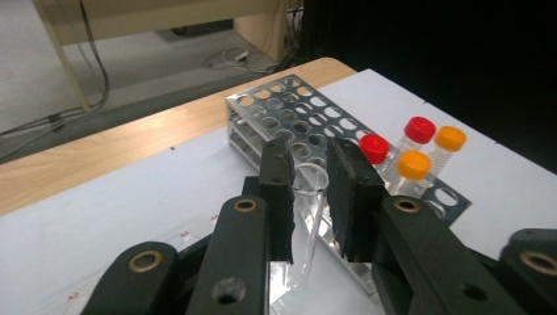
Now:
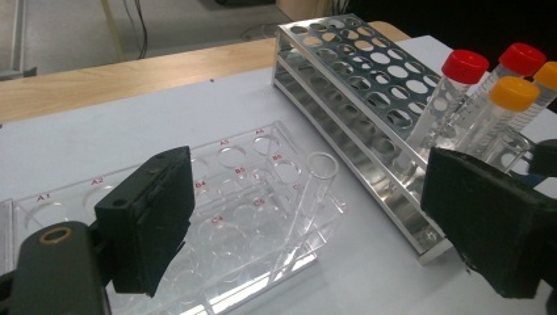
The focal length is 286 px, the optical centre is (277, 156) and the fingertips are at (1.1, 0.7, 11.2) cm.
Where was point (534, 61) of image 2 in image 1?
[426, 134]
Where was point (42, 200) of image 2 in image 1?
out of view
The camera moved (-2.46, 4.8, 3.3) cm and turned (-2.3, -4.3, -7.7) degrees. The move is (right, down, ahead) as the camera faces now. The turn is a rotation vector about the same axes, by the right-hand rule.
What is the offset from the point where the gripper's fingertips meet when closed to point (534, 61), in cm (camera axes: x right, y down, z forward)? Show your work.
In image 1: (426, 134)
Lens distortion: small
With the camera's turn undone = (426, 134) rotated by (2.3, 4.3, 7.7) degrees = (457, 144)
Shift in y = 144 − 61 = 83 px
Pixels from centre = 144 − 156 = -12 px
Depth = (focal length × move down − pixels from centre × move ahead) ÷ shift = (286 × 4.8 − (-12) × 3.3) ÷ 83 = (1372.8 − (-39.6)) ÷ 83 = 1412.4 ÷ 83 = 17.0 cm
Right of the camera ≈ 15.5 cm
Down from the camera ≈ -5.8 cm
Offset = (right, down, depth) − fingertips = (15.5, -5.8, 17.0) − (1.1, 0.7, 11.2) = (14.4, -6.5, 5.8) cm
Between the fingers? no
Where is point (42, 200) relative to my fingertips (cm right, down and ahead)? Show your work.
In image 1: out of view, so can't triangulate
Depth ≈ 13.9 cm
Right of the camera ≈ -11.6 cm
Down from the camera ≈ 2.1 cm
Offset = (right, down, depth) − fingertips = (-11.6, 2.1, 13.9) − (1.1, 0.7, 11.2) = (-12.7, 1.4, 2.7) cm
Between the fingers? no
